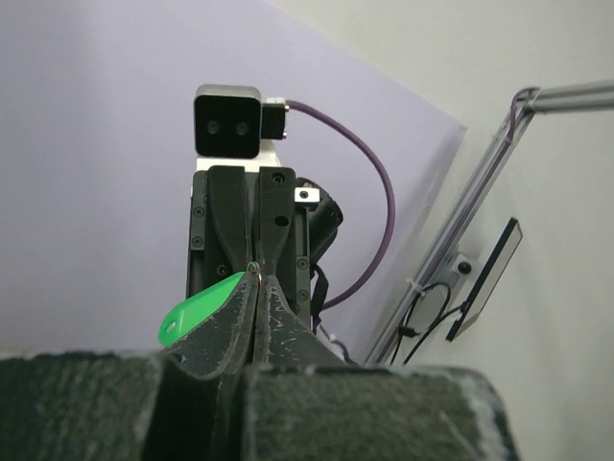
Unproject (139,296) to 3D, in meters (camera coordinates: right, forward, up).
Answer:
(-0.305, 0.734, -0.120)

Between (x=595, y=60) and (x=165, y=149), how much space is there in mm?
905

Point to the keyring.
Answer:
(254,268)

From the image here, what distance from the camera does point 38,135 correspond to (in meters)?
0.647

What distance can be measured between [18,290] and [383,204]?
687 mm

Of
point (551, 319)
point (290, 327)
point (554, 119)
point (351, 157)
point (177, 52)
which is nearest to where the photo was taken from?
point (290, 327)

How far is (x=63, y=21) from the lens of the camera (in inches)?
24.42

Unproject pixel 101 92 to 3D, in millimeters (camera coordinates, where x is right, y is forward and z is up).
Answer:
(-336, 652, 225)

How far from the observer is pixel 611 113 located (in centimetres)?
98.4

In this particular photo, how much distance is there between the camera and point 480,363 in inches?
42.51

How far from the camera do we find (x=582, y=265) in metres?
1.063

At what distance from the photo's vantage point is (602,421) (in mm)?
1198

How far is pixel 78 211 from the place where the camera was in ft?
2.243

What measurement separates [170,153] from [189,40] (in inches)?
7.26

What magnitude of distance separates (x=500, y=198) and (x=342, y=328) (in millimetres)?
475

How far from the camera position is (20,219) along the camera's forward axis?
66.9cm

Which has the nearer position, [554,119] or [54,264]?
[54,264]

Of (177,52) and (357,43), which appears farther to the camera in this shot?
(357,43)
